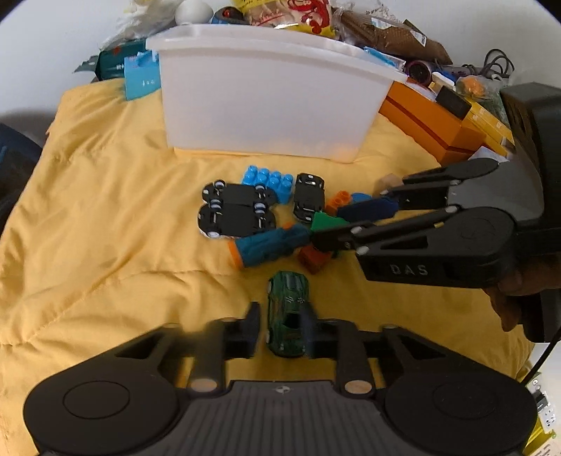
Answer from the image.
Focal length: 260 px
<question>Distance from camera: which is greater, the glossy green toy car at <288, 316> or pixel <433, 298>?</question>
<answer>Pixel <433, 298>.</answer>
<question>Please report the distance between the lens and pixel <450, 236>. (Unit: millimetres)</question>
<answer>Approximately 106 mm.</answer>
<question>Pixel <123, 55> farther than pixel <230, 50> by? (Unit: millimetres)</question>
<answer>Approximately 192 mm.</answer>
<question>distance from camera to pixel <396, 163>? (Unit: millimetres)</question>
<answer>Approximately 351 mm.</answer>
